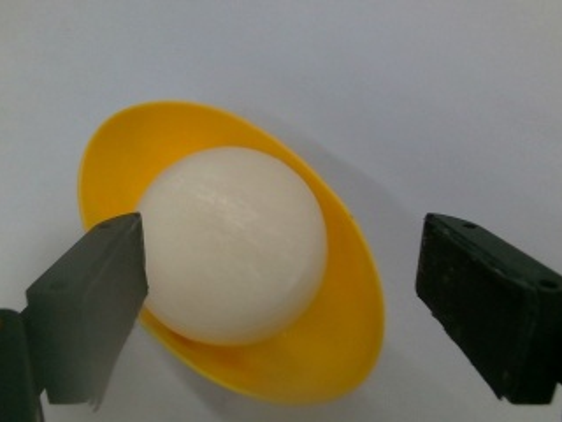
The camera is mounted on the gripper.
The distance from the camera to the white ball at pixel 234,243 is 0.097 m.
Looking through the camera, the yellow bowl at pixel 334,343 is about 0.125 m away.
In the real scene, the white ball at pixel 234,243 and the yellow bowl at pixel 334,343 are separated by 0.053 m, point to point.
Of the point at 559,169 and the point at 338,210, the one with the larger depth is the point at 559,169.
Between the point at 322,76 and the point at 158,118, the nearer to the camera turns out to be the point at 158,118.
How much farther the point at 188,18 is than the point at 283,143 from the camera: 0.037 m.
